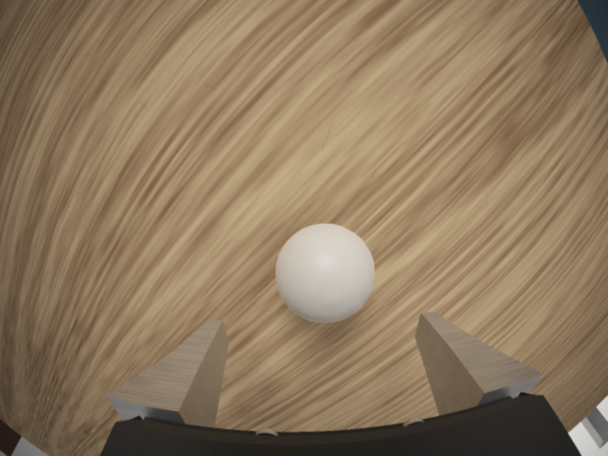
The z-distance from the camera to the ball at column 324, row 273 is 10 cm.
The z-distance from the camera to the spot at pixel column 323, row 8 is 10 cm.
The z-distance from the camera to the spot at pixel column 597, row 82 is 11 cm.
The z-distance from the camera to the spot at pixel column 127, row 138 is 11 cm.
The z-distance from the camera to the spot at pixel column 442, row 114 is 11 cm.
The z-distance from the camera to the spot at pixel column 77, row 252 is 13 cm.
